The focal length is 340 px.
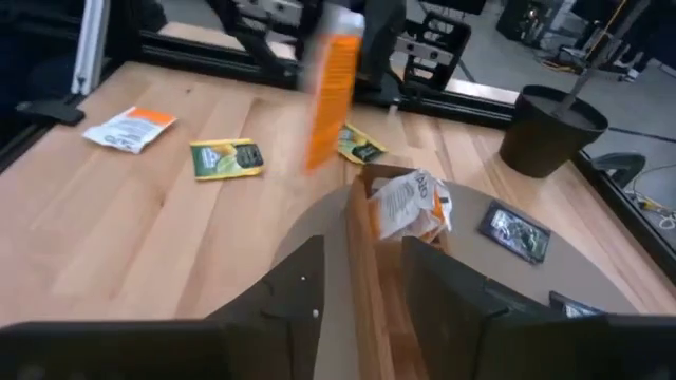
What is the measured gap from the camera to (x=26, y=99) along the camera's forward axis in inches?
16.22

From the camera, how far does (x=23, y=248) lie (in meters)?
0.270

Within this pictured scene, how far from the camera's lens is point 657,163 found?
8.434 ft

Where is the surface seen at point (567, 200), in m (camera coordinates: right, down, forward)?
(0.327, 0.012, 0.477)

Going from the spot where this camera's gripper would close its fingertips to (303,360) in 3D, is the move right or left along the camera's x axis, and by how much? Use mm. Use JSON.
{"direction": "left", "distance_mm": 17}

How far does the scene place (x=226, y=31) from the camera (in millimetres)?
257

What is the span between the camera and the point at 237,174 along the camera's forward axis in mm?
376

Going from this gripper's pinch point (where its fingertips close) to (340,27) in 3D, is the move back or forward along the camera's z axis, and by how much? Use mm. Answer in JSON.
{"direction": "forward", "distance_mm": 89}

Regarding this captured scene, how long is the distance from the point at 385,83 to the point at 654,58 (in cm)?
471.3

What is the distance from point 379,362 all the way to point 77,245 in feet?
0.847

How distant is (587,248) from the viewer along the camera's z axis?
0.408 meters

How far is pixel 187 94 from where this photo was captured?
18.71 inches

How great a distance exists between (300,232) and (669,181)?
3158mm

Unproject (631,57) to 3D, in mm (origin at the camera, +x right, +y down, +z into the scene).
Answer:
(3226, -1465, 3695)

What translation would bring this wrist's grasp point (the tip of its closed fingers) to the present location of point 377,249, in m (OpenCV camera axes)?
(0.025, 0.030, 0.181)

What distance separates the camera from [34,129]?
0.366m

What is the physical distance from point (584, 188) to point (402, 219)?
38.8 cm

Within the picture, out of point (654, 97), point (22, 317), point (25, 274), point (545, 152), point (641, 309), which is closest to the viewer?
point (22, 317)

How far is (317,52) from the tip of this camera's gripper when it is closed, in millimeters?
166

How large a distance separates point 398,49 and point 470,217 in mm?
229

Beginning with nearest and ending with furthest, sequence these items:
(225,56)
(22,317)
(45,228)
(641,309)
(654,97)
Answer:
1. (22,317)
2. (45,228)
3. (641,309)
4. (225,56)
5. (654,97)

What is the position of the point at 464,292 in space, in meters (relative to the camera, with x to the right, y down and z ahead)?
(0.026, 0.020, 0.069)

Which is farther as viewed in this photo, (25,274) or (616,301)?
(616,301)

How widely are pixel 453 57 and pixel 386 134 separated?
0.769ft

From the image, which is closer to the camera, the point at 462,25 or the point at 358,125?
the point at 462,25

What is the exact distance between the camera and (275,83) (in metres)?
0.535

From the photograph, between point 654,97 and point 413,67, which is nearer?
point 413,67
